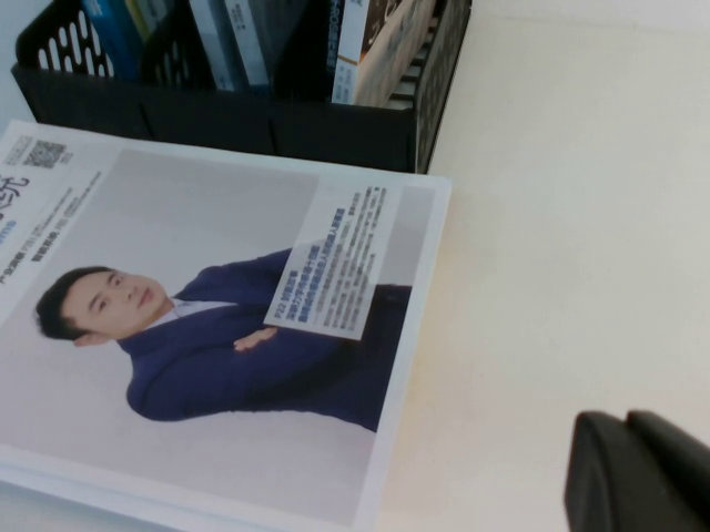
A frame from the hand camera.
I wonder if the spot at pixel (x=203, y=365) is further away from the camera than the spot at pixel (x=574, y=108).
Nope
Need depth of the spot at pixel (x=254, y=408) from the camera.
307 mm
Of the two, the spot at pixel (x=661, y=503) and the spot at pixel (x=104, y=402), which one is farther back?
The spot at pixel (x=104, y=402)
i need the depth for the spot at pixel (x=214, y=32)
423 mm
